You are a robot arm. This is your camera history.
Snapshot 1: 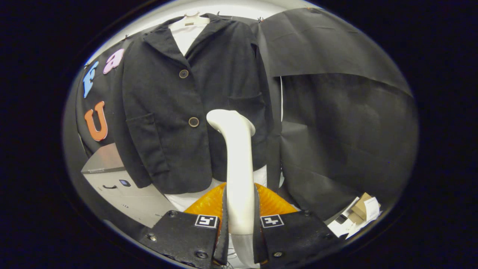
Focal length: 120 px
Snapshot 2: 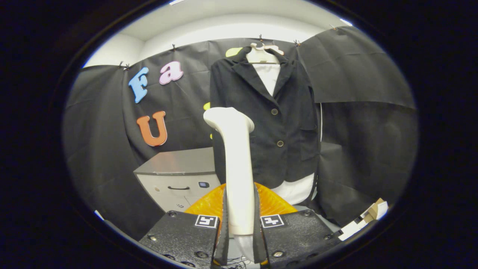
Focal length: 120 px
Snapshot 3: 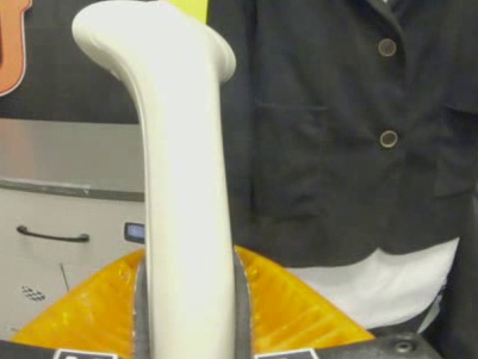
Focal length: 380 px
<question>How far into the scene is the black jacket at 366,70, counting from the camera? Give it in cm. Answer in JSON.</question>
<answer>{"answer_cm": 43.2}</answer>
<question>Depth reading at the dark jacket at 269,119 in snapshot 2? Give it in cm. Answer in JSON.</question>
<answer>{"answer_cm": 40.5}</answer>
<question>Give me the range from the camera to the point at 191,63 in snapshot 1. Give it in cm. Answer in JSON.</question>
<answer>{"answer_cm": 20.7}</answer>
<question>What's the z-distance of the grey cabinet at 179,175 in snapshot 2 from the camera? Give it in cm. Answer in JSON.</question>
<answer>{"answer_cm": 42.0}</answer>
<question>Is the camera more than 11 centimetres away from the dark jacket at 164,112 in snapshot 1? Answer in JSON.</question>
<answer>{"answer": true}</answer>
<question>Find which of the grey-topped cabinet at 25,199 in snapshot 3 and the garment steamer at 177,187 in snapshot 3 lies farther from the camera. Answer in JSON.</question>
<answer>{"answer": "grey-topped cabinet"}</answer>
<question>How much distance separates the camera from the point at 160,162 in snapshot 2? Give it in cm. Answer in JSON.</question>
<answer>{"answer_cm": 50.9}</answer>
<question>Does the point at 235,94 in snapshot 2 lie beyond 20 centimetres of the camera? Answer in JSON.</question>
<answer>{"answer": true}</answer>
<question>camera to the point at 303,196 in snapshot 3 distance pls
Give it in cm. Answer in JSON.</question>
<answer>{"answer_cm": 47.5}</answer>
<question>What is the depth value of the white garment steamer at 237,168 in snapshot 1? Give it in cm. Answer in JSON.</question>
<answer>{"answer_cm": 12.1}</answer>
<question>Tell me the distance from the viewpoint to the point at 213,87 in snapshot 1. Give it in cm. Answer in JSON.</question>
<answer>{"answer_cm": 24.8}</answer>
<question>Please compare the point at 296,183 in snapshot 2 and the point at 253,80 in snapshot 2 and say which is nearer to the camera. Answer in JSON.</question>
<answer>{"answer": "point at 253,80 in snapshot 2"}</answer>
